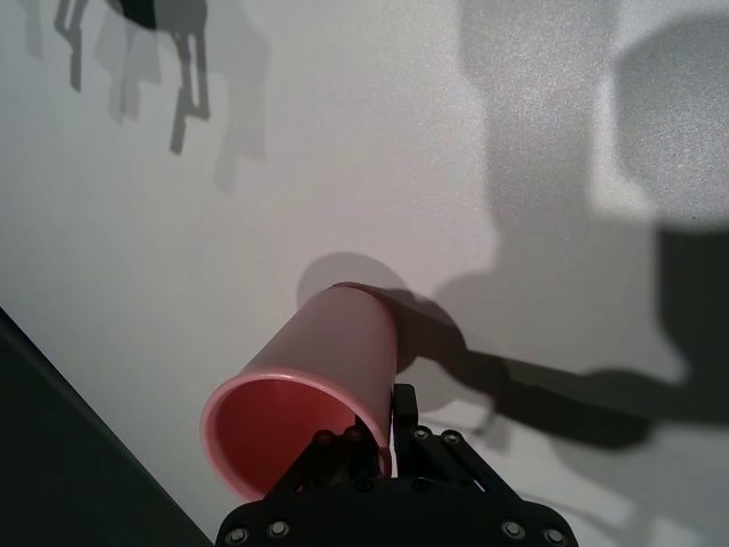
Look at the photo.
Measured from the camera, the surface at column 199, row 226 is 26 cm away.
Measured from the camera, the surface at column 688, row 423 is 17 cm away.
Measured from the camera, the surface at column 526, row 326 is 19 cm away.
